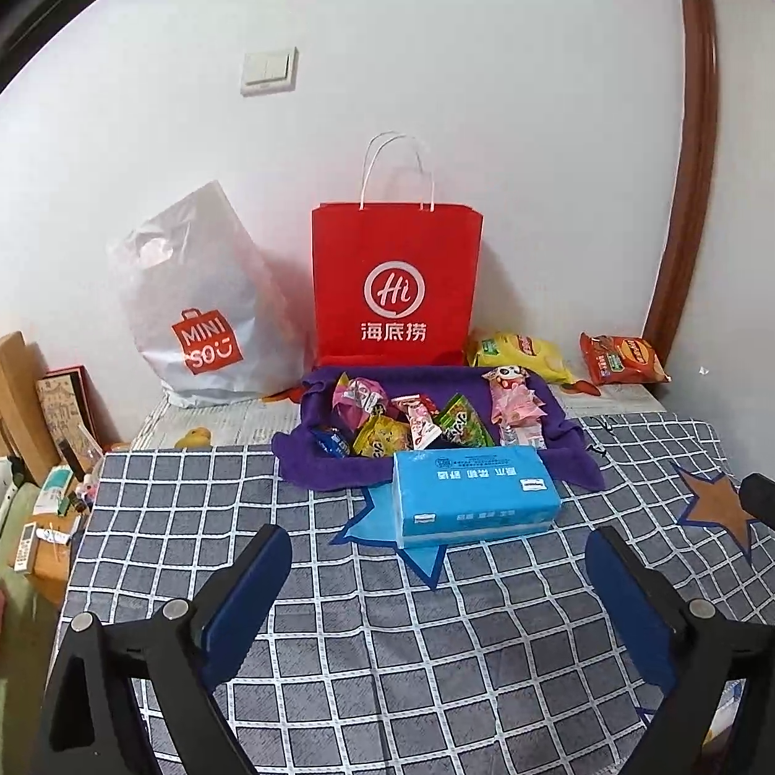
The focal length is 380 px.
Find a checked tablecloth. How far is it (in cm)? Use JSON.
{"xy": [383, 644], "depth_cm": 27.1}
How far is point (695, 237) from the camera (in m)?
0.586
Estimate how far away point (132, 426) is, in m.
0.657
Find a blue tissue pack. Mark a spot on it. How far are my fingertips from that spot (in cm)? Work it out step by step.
Where the fingertips would meet: at (438, 523), depth: about 13.1 cm
Blue tissue pack: at (476, 501), depth: about 34.1 cm
Forward = object depth - fingertip depth = 34.1 - 13.1 = 21.0 cm
Right of the fingertips: about 3.5 cm
Down from the fingertips: about 3.6 cm
Straight-line distance = sqrt(forward^2 + right^2 + down^2) = sqrt(21.0^2 + 3.5^2 + 3.6^2) = 21.6 cm
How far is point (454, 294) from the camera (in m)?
0.519
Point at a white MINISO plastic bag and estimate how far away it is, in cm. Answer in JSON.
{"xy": [204, 304], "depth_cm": 40.6}
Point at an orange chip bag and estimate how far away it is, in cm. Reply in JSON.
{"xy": [625, 359], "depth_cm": 67.6}
